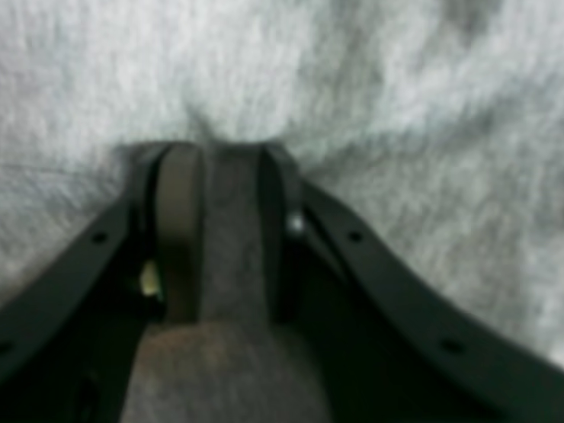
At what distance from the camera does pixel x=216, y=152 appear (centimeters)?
Looking through the camera, pixel x=216, y=152 is about 11.2 centimeters away.
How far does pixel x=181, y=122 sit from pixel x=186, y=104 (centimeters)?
Measured in 3D, the distance from pixel x=186, y=104 to pixel x=181, y=122 is 0.5 centimeters.
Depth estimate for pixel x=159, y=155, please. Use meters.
Pixel x=159, y=155 appears at a camera distance of 0.095 meters.
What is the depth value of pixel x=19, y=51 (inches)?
Looking through the camera, pixel x=19, y=51 is about 4.1 inches away.
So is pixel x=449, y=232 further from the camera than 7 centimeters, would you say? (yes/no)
Yes.
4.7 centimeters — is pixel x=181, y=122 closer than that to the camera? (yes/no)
No.
